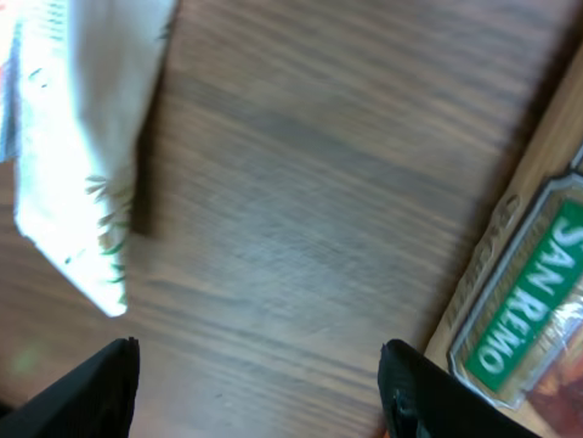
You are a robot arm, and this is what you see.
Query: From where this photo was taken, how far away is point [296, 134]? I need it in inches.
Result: 6.0 in or so.
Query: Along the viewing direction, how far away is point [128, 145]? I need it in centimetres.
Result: 13.7 cm, roughly.
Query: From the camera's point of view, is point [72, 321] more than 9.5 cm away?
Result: yep
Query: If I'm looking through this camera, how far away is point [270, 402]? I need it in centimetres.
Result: Around 22.1 cm.
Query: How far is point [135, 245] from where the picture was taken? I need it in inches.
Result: 7.5 in or so.
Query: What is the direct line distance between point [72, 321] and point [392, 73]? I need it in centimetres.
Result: 22.1 cm or so.
